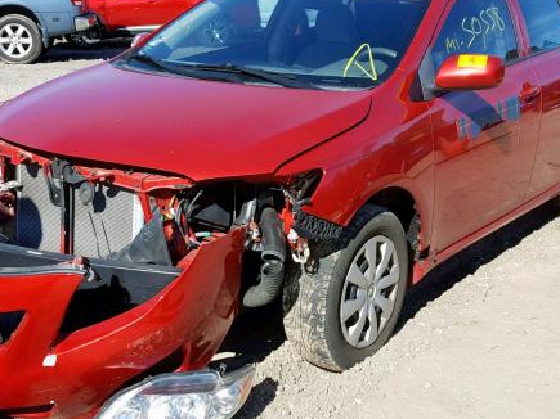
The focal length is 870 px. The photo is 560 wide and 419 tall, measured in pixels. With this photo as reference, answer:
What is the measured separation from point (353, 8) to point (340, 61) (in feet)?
1.39

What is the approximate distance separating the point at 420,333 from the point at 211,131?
1674 mm

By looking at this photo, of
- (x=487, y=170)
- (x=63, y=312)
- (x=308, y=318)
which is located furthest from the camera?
(x=487, y=170)

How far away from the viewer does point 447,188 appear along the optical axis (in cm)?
426

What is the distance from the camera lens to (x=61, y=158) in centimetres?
349

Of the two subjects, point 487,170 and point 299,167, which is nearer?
point 299,167

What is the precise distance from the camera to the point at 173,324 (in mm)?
3132

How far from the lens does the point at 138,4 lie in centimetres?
1651

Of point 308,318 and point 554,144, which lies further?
point 554,144

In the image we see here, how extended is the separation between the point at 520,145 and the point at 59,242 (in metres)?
2.61

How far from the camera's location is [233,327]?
14.5 ft

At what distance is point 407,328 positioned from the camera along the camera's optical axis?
4.47m

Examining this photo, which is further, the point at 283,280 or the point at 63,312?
the point at 283,280

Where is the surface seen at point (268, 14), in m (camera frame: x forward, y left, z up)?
(4.67, 0.06, 1.05)

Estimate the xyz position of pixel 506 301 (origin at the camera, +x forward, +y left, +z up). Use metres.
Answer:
(4.87, -1.25, -0.51)

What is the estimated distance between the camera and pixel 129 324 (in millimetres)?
3083

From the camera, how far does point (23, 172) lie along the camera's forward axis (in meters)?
3.82

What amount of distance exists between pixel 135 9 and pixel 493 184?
13.0 metres

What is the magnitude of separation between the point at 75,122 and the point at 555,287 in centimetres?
298

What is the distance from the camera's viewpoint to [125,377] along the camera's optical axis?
3.17 m

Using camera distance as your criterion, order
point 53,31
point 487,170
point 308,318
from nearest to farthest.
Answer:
point 308,318, point 487,170, point 53,31

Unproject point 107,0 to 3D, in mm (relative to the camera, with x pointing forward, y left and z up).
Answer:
(16438, 3303, 4007)

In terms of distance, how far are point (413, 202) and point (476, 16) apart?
1.24 metres
